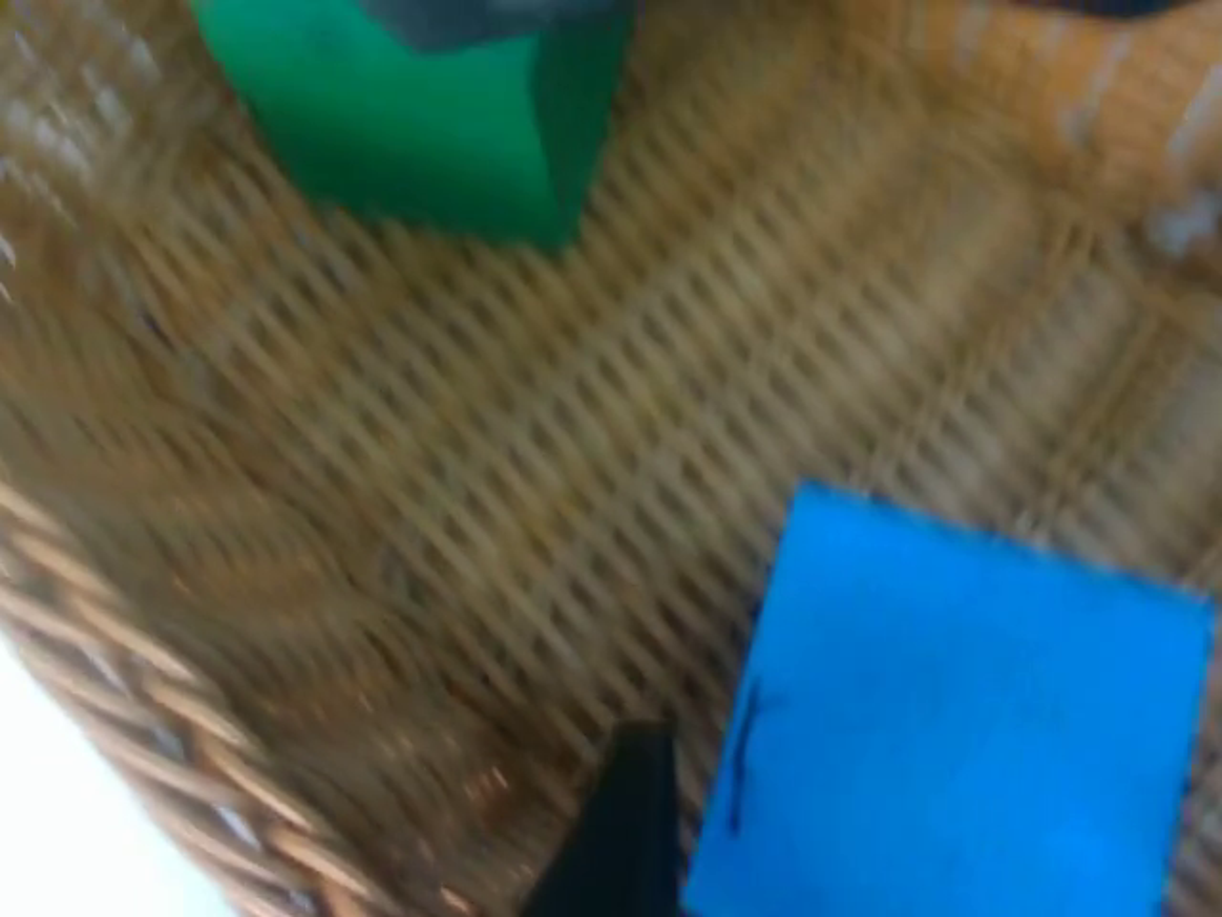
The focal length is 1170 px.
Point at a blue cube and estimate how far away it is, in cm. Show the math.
Pixel: (955, 717)
Endpoints: (738, 696), (1176, 819)
Size in pixels = √((1176 − 738)² + (819 − 696)²) = 455 px
Real size ≈ 4.8 cm
Depth = focal length × real size ÷ size in pixels = 1170 × 4.8 ÷ 455 = 12.3 cm
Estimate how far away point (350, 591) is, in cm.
19.0
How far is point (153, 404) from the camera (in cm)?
20.2
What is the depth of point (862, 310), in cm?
20.3
